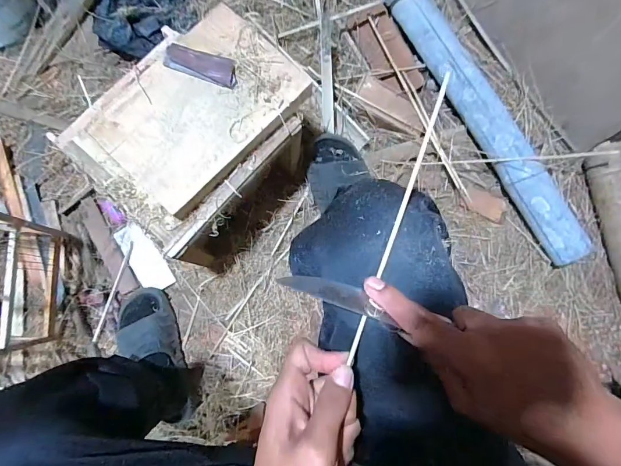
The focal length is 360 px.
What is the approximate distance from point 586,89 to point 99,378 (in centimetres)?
97.2

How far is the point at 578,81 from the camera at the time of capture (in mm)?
749

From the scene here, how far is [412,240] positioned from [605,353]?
2.513ft

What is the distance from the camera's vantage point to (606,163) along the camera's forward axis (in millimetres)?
768

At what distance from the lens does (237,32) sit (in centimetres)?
54.5

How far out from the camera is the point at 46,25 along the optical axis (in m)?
0.81

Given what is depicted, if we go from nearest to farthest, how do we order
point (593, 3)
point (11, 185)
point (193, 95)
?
point (193, 95) < point (593, 3) < point (11, 185)

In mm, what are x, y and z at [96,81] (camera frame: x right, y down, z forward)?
(-489, -345, 811)

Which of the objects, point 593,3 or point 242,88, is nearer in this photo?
point 242,88

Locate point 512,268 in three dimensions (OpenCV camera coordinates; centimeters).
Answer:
(42.7, 7.5, 78.4)

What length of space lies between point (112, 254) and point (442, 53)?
0.82 metres

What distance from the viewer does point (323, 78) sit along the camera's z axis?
2.489 feet

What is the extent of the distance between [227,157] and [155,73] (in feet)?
0.56

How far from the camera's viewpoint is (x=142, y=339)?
699 mm

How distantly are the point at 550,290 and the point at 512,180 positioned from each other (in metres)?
0.25

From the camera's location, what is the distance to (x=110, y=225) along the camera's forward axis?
76.4 centimetres

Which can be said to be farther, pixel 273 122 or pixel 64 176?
pixel 64 176

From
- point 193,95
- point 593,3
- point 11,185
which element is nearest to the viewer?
point 193,95

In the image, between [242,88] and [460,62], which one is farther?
[460,62]

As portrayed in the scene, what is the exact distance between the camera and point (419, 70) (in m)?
0.83

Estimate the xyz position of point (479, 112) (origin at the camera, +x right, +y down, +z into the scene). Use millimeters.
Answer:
(346, -247, 757)

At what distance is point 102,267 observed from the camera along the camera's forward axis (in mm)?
775

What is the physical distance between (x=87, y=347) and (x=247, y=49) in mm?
674
